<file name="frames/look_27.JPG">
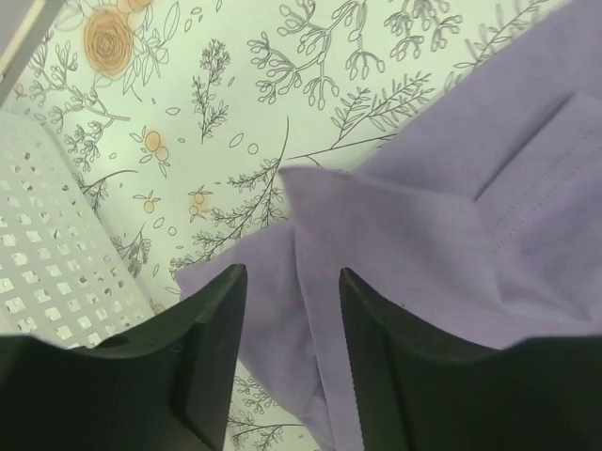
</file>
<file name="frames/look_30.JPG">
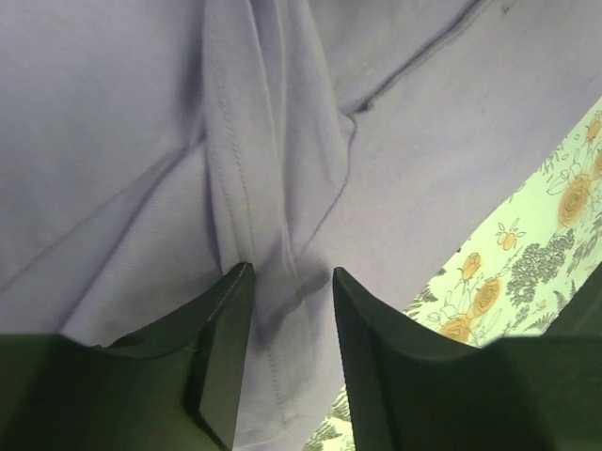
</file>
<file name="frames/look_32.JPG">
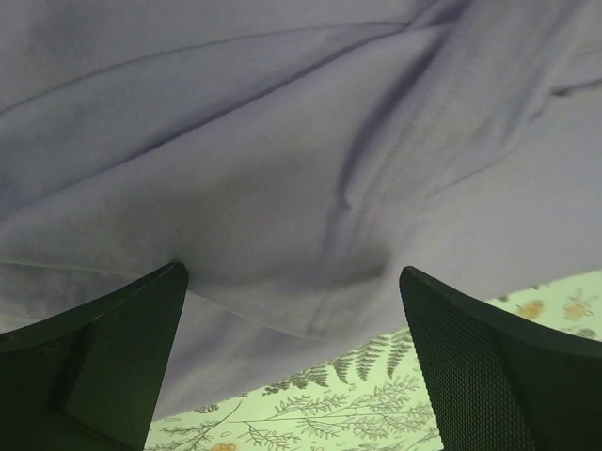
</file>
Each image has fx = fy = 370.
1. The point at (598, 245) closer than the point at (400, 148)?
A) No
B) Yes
A) No
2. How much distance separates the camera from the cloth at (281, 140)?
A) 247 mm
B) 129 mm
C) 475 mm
B) 129 mm
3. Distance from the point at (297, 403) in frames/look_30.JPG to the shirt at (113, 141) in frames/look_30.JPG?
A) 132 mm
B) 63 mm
A) 132 mm
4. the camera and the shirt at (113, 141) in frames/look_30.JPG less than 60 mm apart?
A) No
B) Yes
A) No
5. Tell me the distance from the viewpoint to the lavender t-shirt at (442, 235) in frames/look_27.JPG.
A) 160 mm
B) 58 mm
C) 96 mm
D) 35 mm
A) 160 mm
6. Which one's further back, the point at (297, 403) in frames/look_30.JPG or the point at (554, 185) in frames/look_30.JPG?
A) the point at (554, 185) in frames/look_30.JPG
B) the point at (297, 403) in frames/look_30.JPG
A) the point at (554, 185) in frames/look_30.JPG
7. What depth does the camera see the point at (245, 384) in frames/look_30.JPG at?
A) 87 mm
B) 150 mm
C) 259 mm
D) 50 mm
B) 150 mm
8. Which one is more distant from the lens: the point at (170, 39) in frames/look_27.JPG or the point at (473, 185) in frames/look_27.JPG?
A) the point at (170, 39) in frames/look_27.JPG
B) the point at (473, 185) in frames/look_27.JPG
A) the point at (170, 39) in frames/look_27.JPG
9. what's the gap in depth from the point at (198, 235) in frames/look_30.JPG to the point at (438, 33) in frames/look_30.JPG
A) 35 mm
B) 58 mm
A) 35 mm
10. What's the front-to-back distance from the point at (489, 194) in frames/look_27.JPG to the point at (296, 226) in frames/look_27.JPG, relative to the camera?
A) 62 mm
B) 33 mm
B) 33 mm
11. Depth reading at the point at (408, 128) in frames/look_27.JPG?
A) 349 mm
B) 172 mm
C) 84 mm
B) 172 mm
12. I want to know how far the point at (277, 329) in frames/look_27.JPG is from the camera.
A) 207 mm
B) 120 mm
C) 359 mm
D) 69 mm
A) 207 mm
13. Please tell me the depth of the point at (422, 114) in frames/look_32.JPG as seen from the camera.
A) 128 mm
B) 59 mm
A) 128 mm
